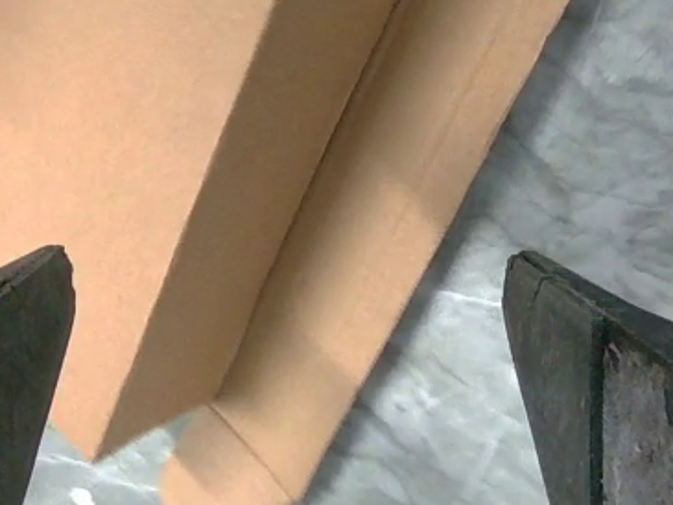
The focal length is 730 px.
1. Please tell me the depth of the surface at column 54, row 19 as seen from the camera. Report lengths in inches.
I'd say 7 inches.
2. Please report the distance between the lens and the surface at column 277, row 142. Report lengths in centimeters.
About 19 centimeters from the camera.
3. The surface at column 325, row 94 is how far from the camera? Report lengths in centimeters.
Maybe 19 centimeters.
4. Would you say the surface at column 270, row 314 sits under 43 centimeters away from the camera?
yep
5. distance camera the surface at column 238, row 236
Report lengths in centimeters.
About 20 centimeters from the camera.
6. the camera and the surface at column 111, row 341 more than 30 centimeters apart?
nope
